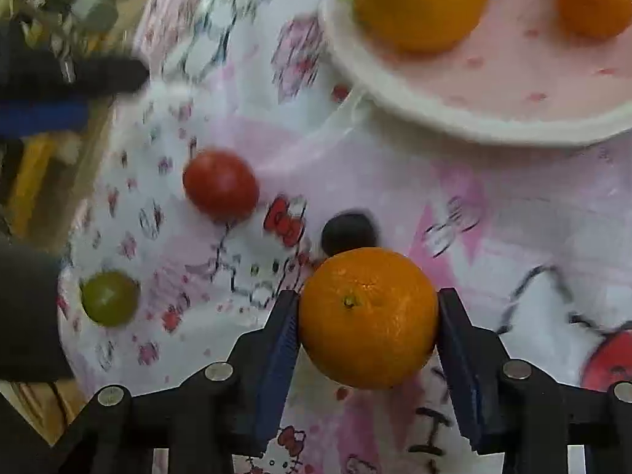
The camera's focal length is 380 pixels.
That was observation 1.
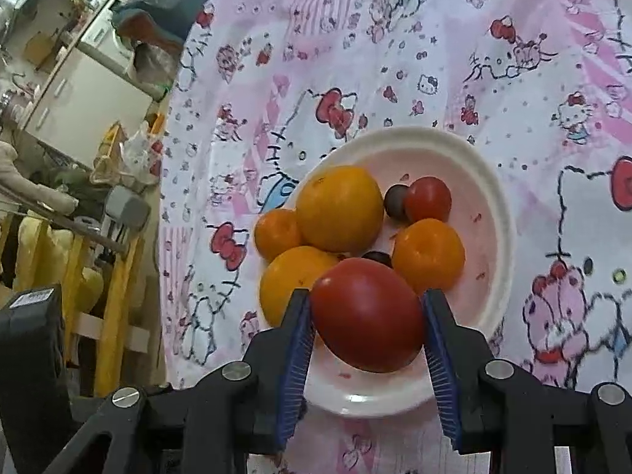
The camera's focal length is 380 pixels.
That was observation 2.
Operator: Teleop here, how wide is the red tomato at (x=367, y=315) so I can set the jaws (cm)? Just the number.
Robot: 3.9
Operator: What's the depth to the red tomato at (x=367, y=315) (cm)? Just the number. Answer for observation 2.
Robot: 11.0
